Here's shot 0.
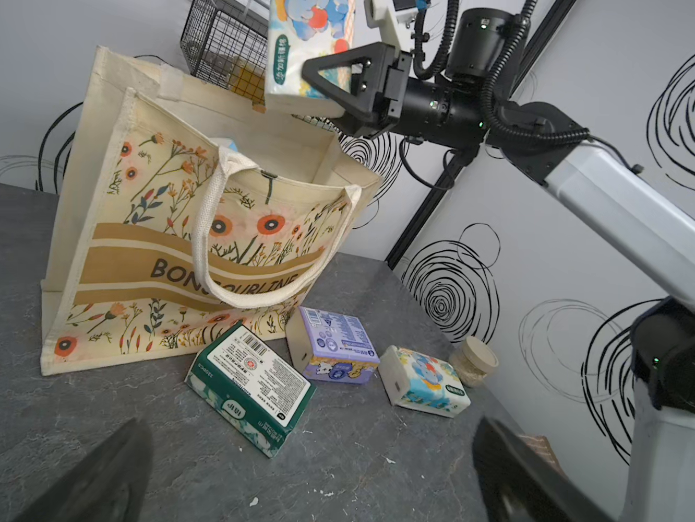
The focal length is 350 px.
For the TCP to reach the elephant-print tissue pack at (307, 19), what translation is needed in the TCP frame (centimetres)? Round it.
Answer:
Left by 1 centimetre, up by 11 centimetres and forward by 34 centimetres.
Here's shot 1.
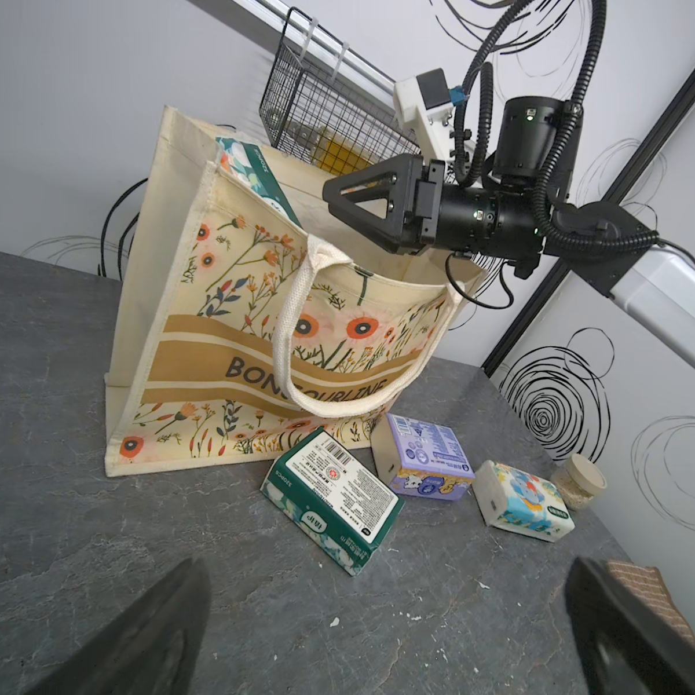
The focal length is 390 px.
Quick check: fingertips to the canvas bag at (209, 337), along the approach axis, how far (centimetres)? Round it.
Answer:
About 26 centimetres.
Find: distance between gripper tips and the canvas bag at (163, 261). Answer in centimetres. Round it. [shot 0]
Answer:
About 34 centimetres.
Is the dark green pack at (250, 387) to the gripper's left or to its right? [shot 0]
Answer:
Left.
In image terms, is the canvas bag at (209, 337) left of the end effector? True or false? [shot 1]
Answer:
True.
